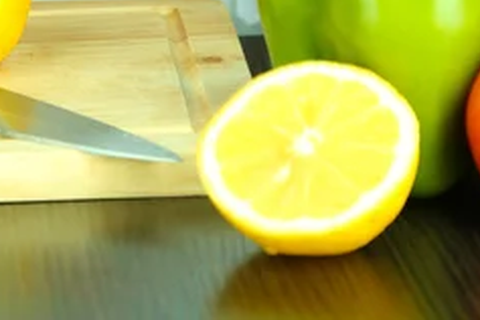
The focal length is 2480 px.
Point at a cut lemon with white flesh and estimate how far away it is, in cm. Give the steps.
Location: (310, 158)
Edges: (201, 179), (418, 138)
Size in pixels = sqrt((418 - 201)^2 + (179 - 138)^2) = 221 px
Actual size: about 7.2 cm
Depth = focal length * actual size / size in pixels = 2480 * 7.2 / 221 = 80.8 cm
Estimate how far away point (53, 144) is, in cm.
86.4
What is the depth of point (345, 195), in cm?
80.1
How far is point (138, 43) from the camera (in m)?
0.963
